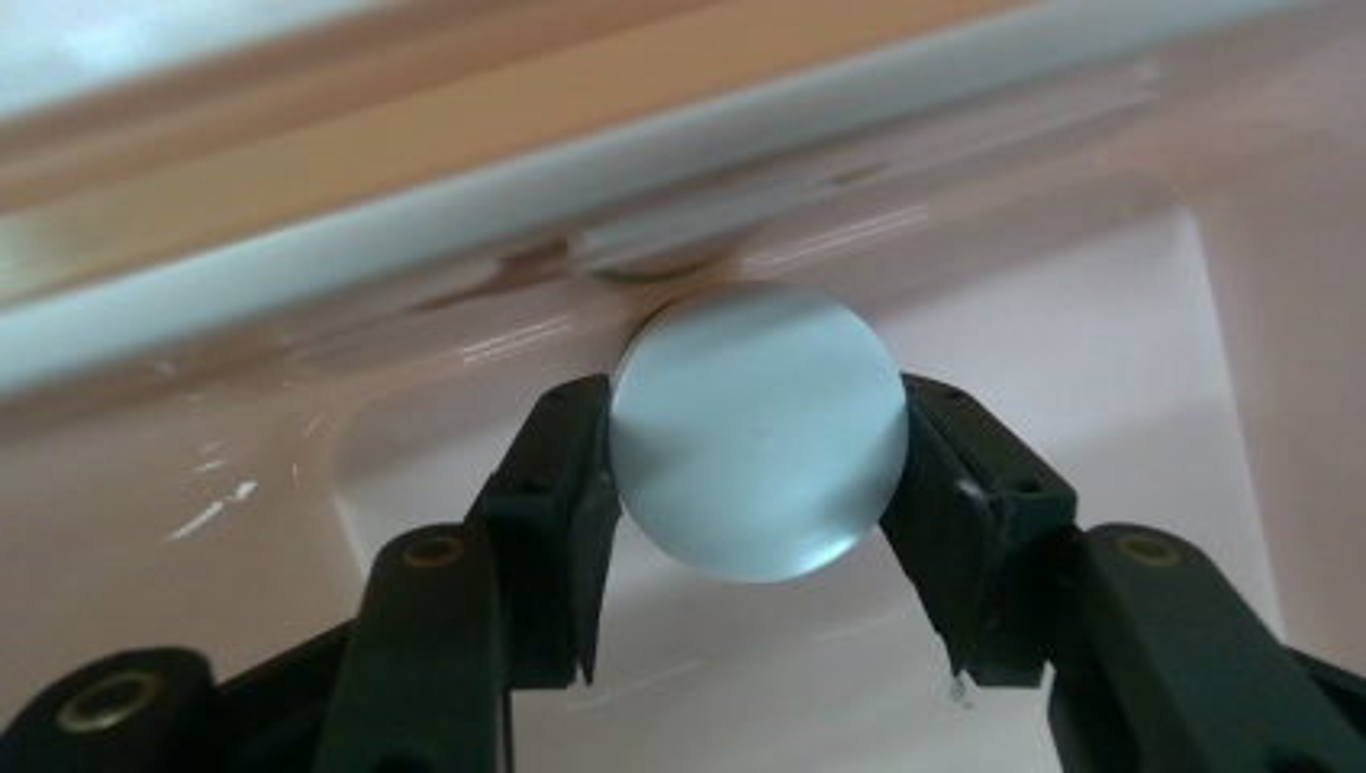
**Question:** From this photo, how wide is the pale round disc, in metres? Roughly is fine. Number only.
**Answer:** 0.04

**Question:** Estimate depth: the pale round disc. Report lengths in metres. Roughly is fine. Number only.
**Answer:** 0.09

